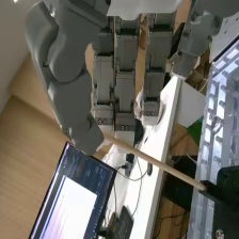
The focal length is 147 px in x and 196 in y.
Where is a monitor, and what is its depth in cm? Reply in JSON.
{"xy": [75, 198], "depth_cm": 79.6}
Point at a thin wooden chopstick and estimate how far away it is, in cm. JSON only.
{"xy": [159, 164], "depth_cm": 15.2}
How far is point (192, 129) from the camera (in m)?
1.119
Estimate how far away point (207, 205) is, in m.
0.204
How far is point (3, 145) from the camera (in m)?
2.296
